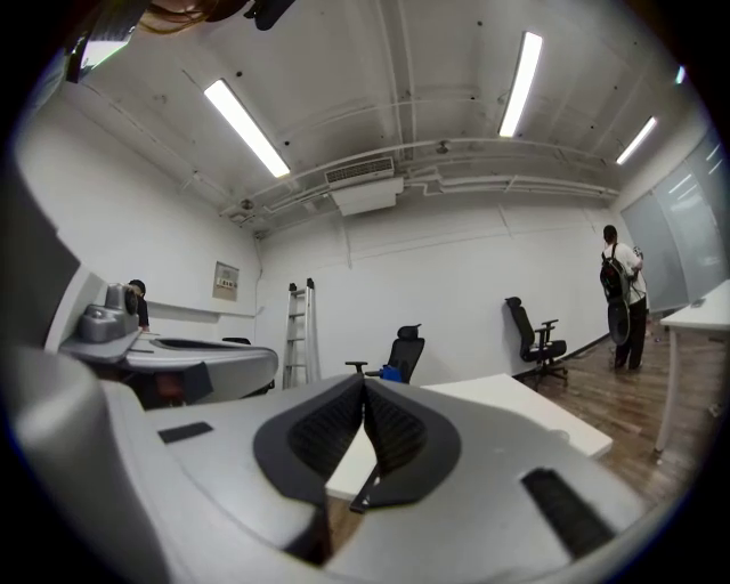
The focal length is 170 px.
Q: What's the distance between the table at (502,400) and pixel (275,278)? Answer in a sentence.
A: My estimate is 10.7 feet.
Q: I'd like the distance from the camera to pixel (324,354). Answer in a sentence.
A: Pixel (324,354) sits about 7.9 feet away.
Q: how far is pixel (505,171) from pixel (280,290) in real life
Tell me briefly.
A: 15.1 feet
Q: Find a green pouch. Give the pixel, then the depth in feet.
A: I don't see the green pouch anywhere in the frame.
